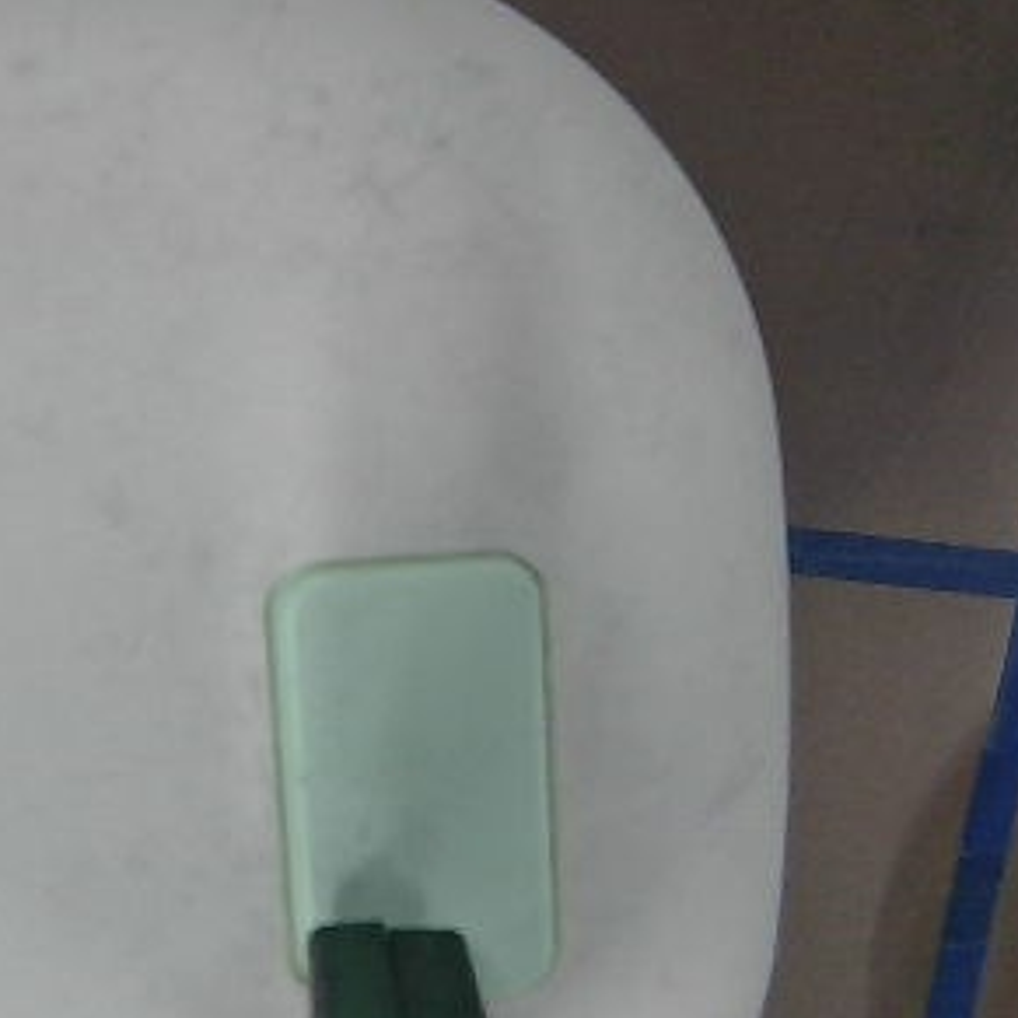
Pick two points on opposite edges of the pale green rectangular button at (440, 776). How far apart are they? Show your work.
True span: about 2.5 cm
Endpoints: (282, 782), (548, 772)
Span in pixels = sqrt((548 - 282)^2 + (782 - 772)^2) = 266 px
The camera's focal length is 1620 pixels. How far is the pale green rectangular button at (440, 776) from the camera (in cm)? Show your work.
Distance = focal length * true span / span in pixels = 1620 * 2.5 / 266 = 15.2 cm
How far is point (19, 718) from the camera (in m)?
0.15
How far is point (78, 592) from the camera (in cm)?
15.1
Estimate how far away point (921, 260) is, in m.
0.32
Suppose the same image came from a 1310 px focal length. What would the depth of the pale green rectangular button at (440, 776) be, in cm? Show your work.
Distance = focal length * true span / span in pixels = 1310 * 2.5 / 266 = 12.3 cm
